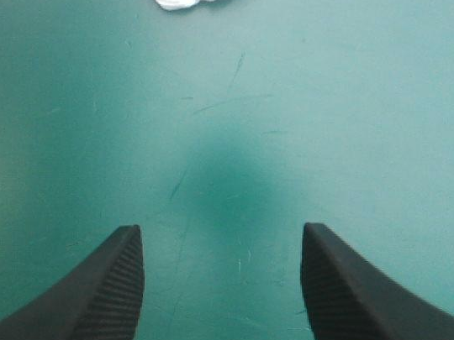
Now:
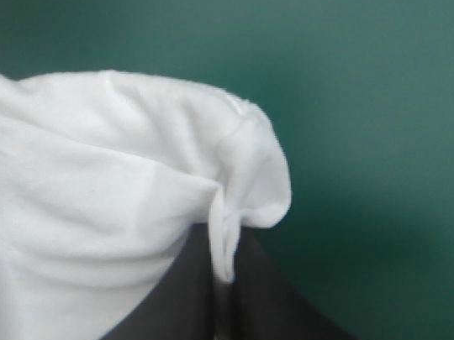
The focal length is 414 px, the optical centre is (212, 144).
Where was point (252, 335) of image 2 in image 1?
on the gripper
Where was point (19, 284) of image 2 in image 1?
out of view
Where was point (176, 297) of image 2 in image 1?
on the gripper
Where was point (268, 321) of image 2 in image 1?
on the gripper
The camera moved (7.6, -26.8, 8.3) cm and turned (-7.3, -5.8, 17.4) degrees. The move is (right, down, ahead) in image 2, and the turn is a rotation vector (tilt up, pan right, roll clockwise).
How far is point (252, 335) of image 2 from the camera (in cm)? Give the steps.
Match in image 1: it moves with the camera, so can't triangulate
Depth by eye ≈ 6.9 cm
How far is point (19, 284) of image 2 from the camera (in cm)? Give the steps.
Match in image 1: out of view, so can't triangulate
Depth by eye ≈ 12.9 cm
